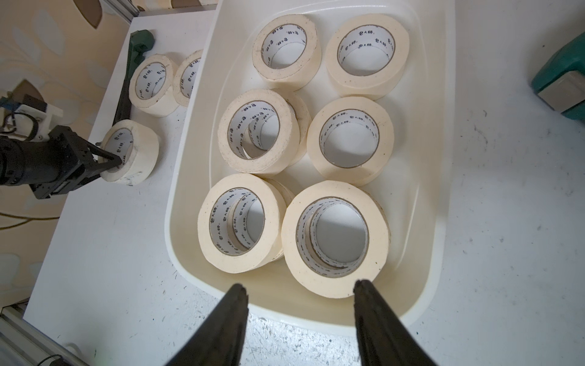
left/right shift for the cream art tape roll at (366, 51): 0.11m to the right.
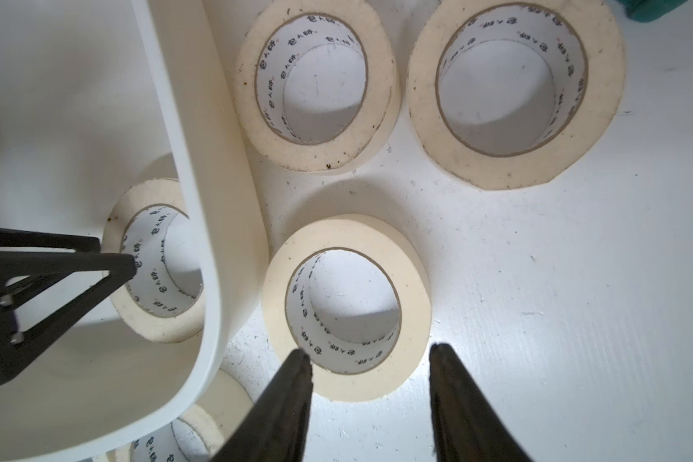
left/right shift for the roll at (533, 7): 0.09m to the right.
